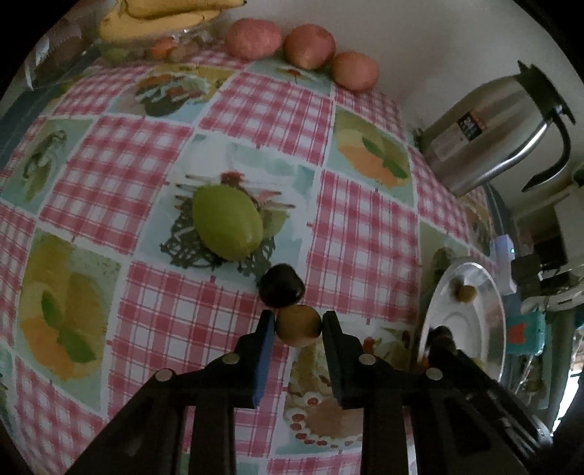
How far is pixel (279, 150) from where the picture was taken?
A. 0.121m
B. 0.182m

B

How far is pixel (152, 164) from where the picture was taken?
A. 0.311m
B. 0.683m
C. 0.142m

C

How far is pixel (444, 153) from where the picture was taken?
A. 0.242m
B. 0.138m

A

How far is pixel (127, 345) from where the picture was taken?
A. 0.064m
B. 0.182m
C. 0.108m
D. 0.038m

C

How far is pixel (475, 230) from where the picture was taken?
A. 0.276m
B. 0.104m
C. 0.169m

A

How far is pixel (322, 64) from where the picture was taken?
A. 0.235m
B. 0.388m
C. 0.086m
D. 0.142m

A

